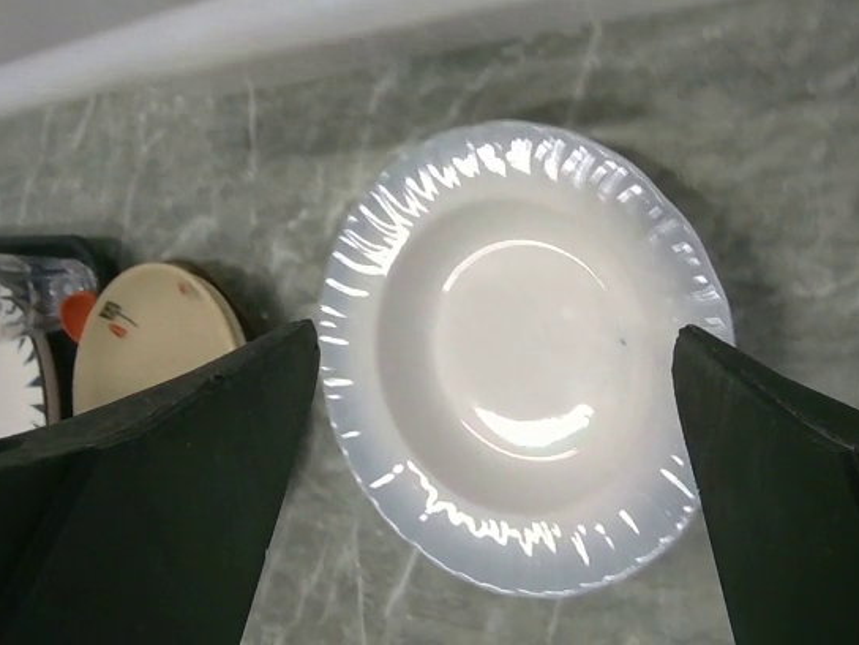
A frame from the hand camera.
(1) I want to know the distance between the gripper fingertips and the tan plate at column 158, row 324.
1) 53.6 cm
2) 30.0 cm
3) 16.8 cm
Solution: 2)
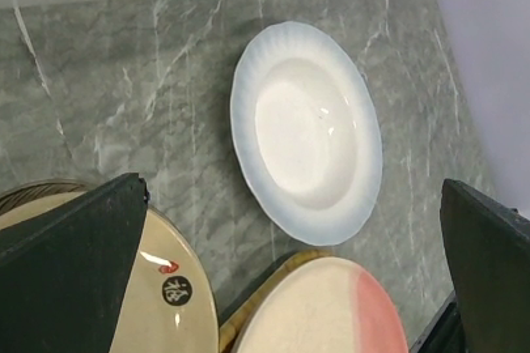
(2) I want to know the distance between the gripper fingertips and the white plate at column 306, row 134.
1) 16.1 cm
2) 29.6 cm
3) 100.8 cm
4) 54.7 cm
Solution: 2)
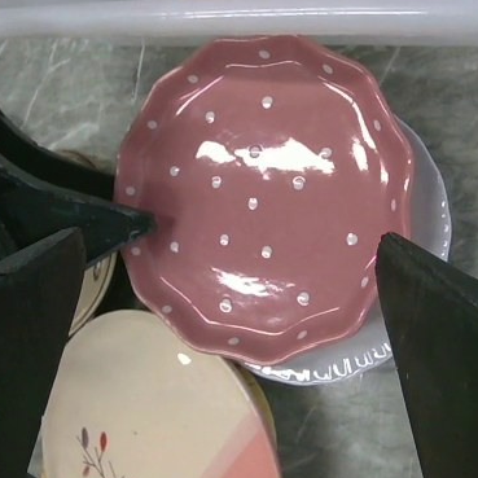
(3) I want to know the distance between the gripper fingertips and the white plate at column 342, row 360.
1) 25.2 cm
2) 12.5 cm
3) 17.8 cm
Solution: 3)
